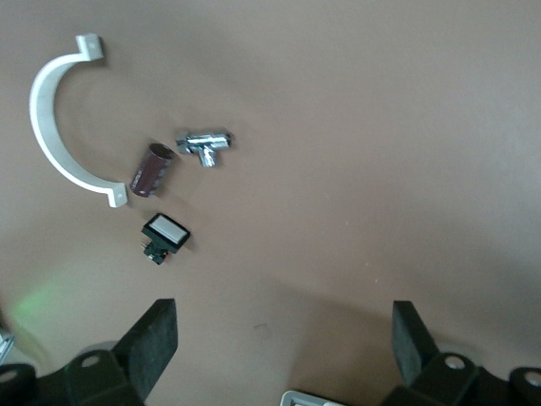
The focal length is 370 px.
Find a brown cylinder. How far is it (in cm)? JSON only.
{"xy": [153, 169], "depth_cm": 42.4}
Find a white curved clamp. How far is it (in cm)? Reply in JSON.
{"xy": [53, 133], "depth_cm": 44.8}
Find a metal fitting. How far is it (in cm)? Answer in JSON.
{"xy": [207, 145], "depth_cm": 40.9}
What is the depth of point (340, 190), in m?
0.423
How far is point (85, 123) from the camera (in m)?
0.443
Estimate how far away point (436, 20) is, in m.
0.352
